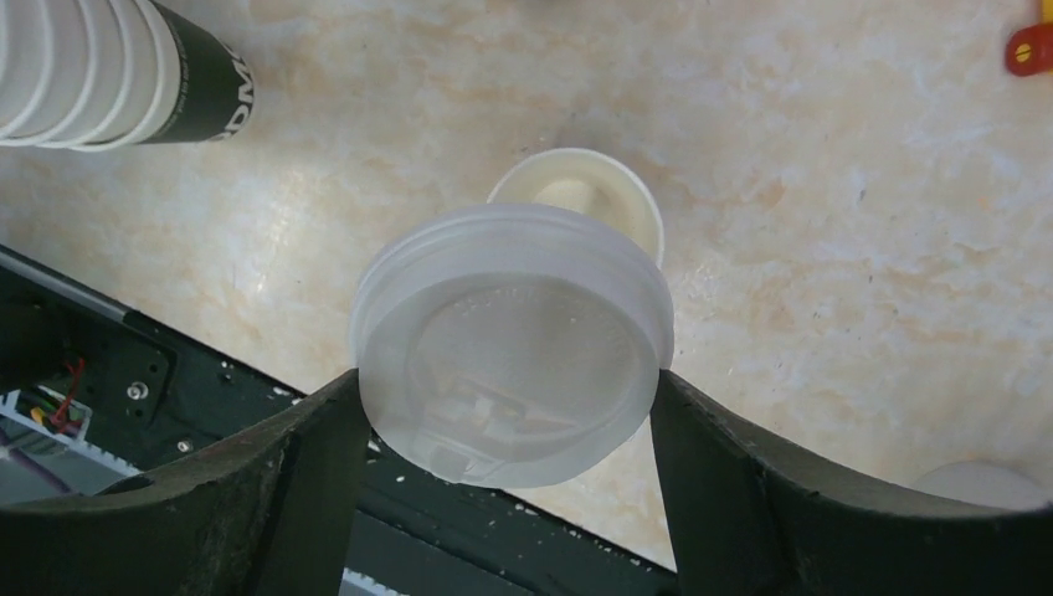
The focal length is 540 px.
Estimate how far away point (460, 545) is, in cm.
41.9
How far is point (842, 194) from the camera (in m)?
0.35
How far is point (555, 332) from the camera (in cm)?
12.9
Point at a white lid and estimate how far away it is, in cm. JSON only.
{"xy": [513, 313], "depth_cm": 12.6}
